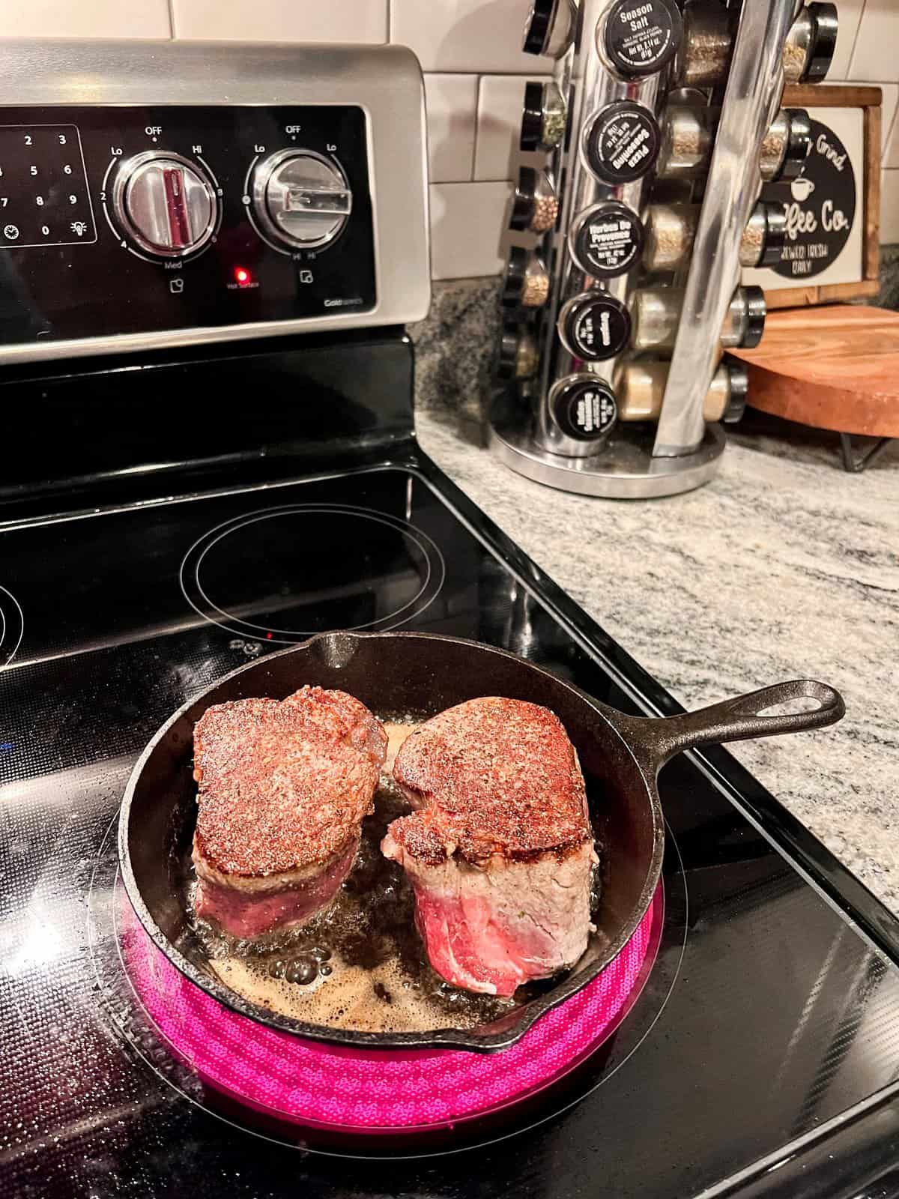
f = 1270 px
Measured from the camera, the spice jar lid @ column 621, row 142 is 74.0 cm away.
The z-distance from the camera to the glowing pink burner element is 47.3 cm.
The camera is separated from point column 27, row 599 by 70.8 cm.
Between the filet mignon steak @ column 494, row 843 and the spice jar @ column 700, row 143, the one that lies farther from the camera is the spice jar.
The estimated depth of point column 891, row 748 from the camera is 64.0 cm.
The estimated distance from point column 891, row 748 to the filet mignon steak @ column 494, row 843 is 24.7 cm.
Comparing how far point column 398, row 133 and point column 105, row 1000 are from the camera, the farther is point column 398, row 133.
